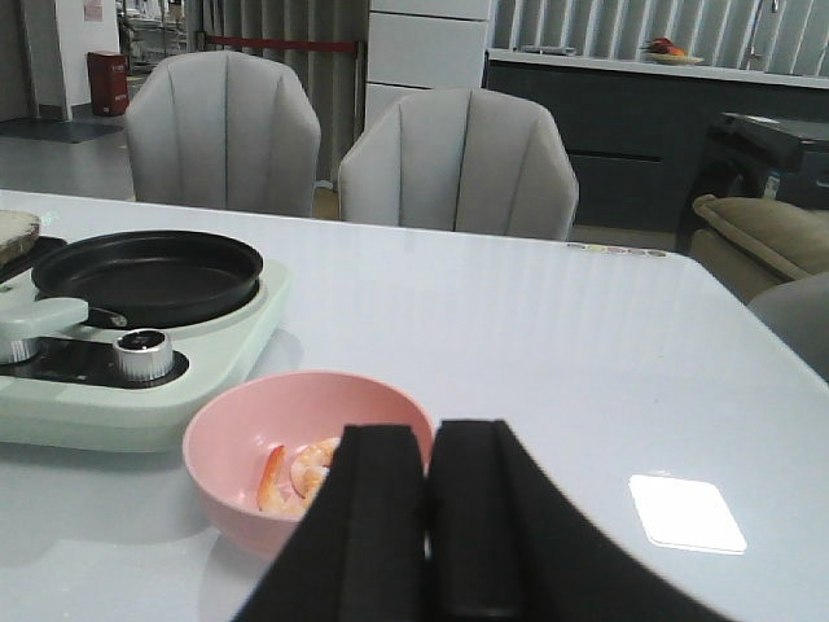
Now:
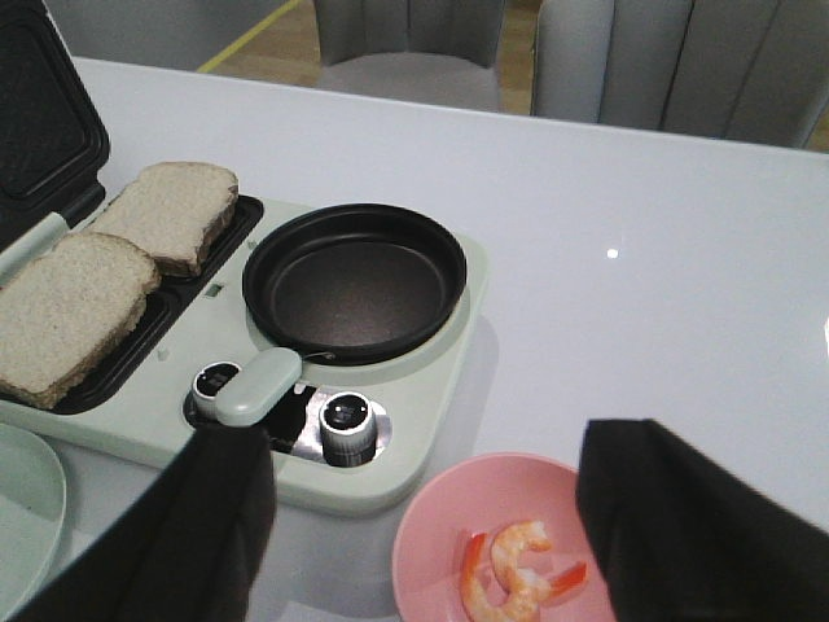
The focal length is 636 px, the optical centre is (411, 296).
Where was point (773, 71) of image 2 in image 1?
[527, 215]
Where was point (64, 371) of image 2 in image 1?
out of view
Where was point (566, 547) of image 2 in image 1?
hidden
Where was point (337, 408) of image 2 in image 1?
[131, 339]
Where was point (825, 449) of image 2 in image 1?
[580, 397]
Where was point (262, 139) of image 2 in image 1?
[69, 229]
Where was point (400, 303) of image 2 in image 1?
[203, 296]
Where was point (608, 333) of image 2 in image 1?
[401, 340]
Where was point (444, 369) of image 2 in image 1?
[244, 329]
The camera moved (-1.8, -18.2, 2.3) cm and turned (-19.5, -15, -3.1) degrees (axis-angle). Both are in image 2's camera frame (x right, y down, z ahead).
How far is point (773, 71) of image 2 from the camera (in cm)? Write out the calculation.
Match in image 1: (527, 215)
Lens distortion: small
Without the rotation = (527, 215) rotated by (19.5, 15, 3.1) degrees = (751, -33)
Parallax in y = -33 - 71 = -104 px
Pixels from centre = -33 - 296 = -329 px
Depth = (focal length × move down - pixels from centre × move ahead) / parallax = (636 × (-18.2) - (-329) × 2.3) / (-104) = (-11575.2 - (-756.7)) / (-104) = -10818.5 / (-104) = 104.0 cm
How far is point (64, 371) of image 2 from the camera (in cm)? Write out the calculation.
Match in image 1: out of view, so can't triangulate
Depth by eye ≈ 40.4 cm
